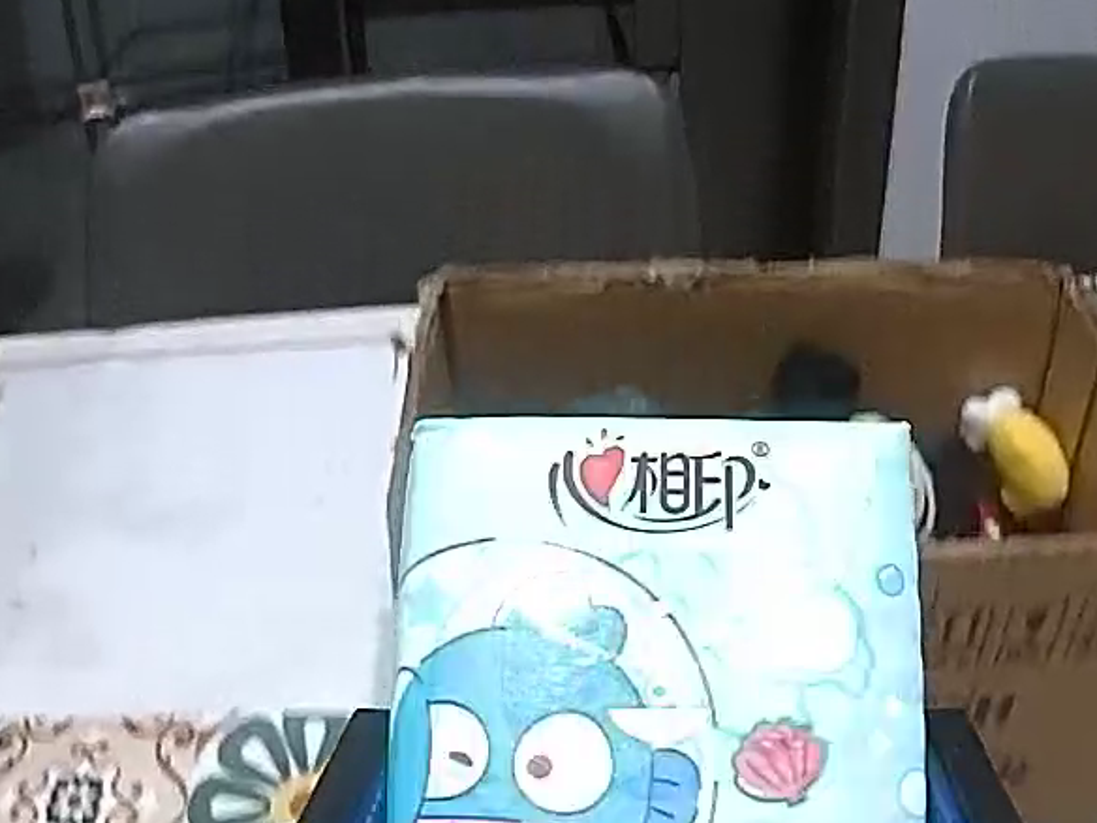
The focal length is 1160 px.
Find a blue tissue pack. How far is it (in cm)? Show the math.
Pixel: (652, 713)
Edge pixels: (387, 777), (923, 777)
Size in the image = 923 - 387 = 536 px
Real size ≈ 4.9 cm
Distance = focal length × real size / size in the image = 1160 × 4.9 / 536 = 10.6 cm
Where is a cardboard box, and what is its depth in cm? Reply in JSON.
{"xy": [1069, 637], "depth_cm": 30.1}
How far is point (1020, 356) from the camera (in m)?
0.417
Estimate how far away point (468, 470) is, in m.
0.113
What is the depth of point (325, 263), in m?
0.663
